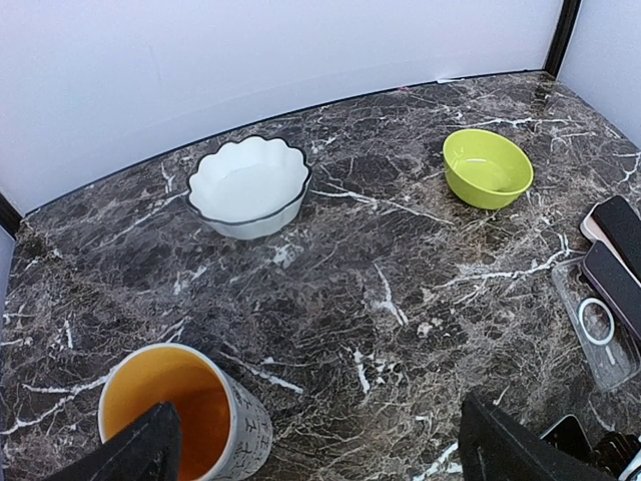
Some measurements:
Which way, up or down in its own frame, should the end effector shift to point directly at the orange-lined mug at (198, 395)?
down
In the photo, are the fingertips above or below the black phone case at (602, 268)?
below
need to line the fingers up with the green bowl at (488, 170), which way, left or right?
right
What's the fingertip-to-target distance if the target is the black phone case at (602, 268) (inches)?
14.9
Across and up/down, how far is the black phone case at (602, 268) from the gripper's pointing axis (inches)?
12.7 right; 2.3 down
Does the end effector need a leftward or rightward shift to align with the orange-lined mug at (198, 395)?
left
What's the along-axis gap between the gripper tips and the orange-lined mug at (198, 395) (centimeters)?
11.7
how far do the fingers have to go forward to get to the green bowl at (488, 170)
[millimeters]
335
